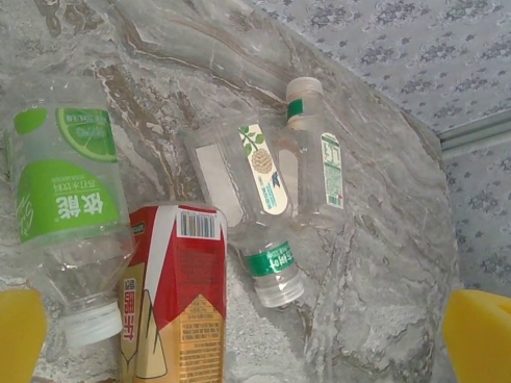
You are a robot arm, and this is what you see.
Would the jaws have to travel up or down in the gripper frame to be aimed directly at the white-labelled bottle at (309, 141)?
The gripper should go down.
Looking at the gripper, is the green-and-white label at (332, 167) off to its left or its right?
I'm going with right.
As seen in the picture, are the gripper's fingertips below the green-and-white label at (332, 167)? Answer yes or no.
Yes.
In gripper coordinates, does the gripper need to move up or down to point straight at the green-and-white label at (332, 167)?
Go down.
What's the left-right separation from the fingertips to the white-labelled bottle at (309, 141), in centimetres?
It comes to 6.8 cm to the right.
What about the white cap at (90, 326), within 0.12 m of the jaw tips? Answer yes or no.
no
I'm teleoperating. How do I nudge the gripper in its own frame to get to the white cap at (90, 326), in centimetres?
Shift 8.6 cm to the left, 11.3 cm down and 9.8 cm forward.
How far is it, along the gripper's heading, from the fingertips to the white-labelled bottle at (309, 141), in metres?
Around 0.311 m to go.
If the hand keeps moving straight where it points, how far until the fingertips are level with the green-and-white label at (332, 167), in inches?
Estimated 11.6 in.
